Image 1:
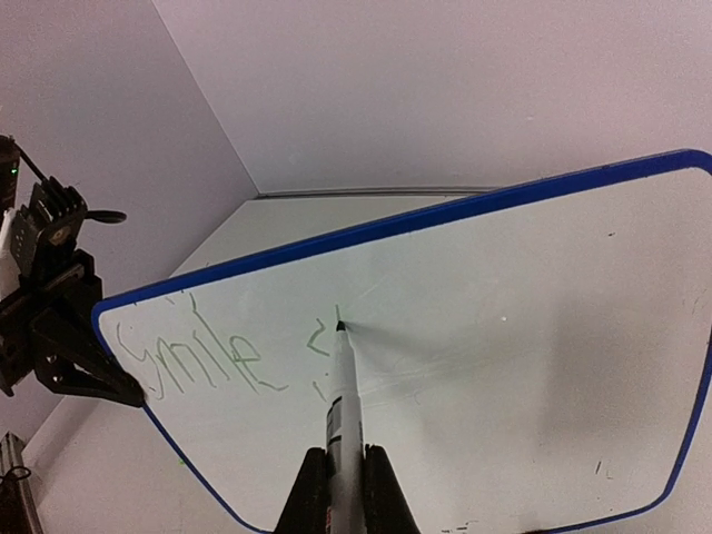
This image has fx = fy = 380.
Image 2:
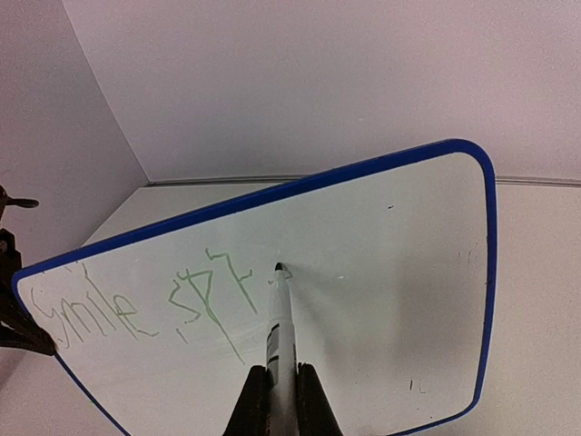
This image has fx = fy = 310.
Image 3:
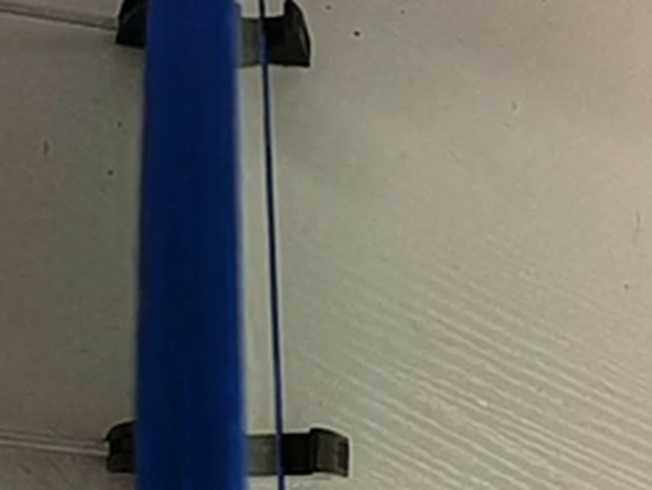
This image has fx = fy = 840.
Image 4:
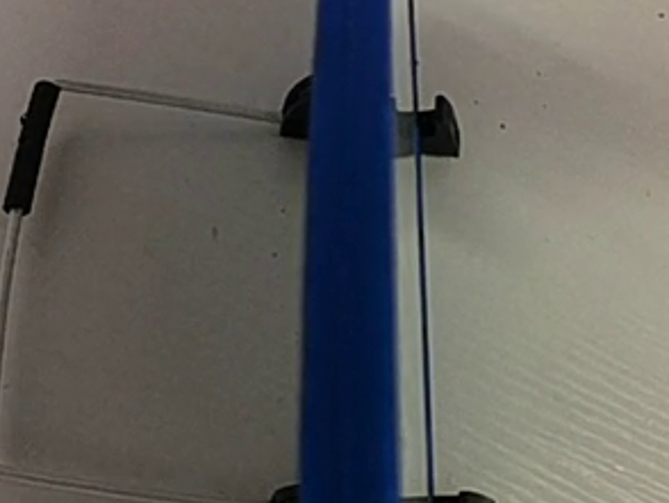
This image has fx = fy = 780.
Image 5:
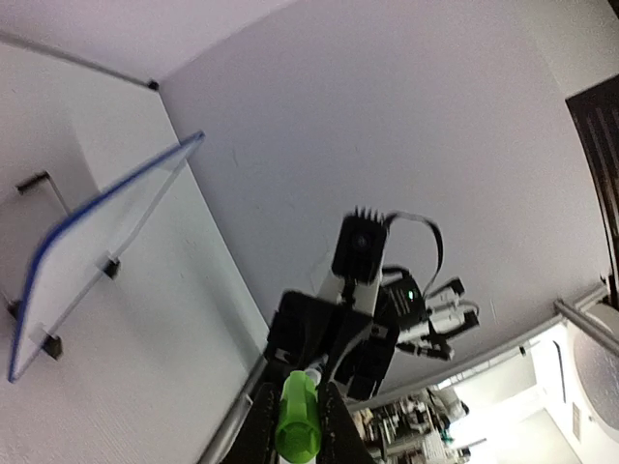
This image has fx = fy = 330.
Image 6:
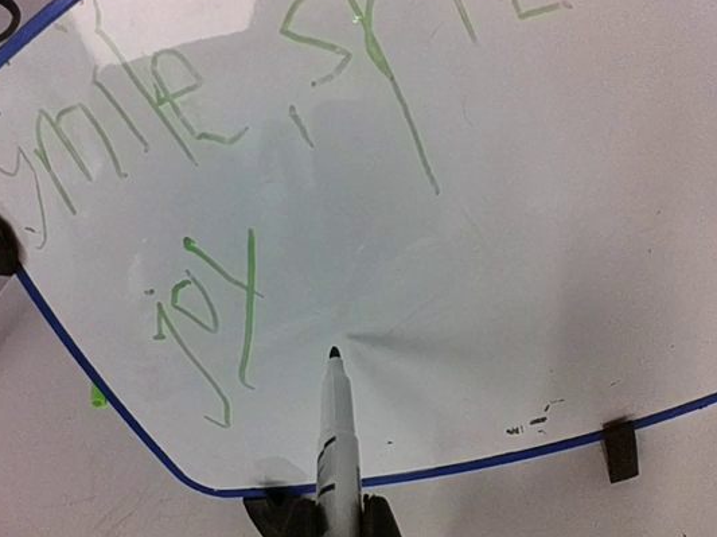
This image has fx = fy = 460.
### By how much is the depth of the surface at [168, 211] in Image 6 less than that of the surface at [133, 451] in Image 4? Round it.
12 centimeters

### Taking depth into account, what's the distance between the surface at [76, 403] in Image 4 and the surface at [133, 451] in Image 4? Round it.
about 3 centimeters

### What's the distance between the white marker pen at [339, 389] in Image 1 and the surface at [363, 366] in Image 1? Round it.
about 4 centimeters

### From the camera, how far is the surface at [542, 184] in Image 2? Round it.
about 39 centimeters

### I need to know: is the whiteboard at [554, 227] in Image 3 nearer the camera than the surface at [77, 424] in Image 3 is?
no

